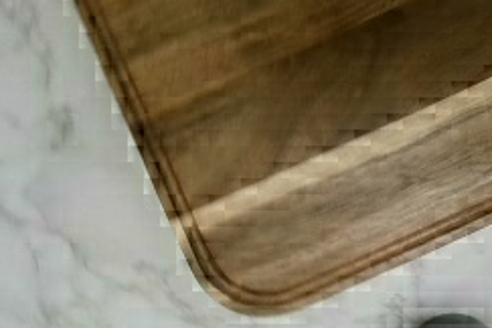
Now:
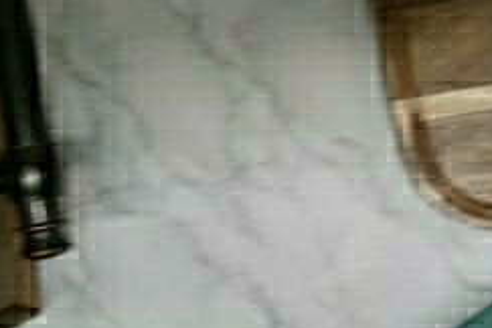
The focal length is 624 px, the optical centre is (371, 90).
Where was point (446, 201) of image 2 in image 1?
[235, 300]
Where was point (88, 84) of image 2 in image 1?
out of view
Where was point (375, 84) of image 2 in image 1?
[158, 207]
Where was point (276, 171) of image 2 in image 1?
[85, 307]
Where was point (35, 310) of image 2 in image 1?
out of view
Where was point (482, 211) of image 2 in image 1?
[269, 300]
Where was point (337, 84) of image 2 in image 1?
[124, 215]
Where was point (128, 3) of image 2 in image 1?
out of view
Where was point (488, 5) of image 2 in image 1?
[236, 115]
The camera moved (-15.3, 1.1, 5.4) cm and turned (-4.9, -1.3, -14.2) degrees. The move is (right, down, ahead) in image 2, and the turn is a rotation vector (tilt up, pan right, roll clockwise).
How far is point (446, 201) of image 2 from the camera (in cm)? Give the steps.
In image 1: (235, 300)
Lens distortion: small
Without the rotation = (235, 300) rotated by (4.9, 1.3, 14.2) degrees = (213, 205)
Parallax in x = 213 - 446 = -233 px
Pixels from centre = 213 - 371 = -158 px
Depth = (focal length * move right - pixels from centre * move ahead) / parallax = (624 * (-15.3) - (-158) * 5.4) / (-233) = (-9547.2 - (-853.2)) / (-233) = -8694 / (-233) = 37.3 cm
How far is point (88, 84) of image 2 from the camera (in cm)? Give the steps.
In image 1: out of view, so can't triangulate
Estimated depth ~ 39.6 cm
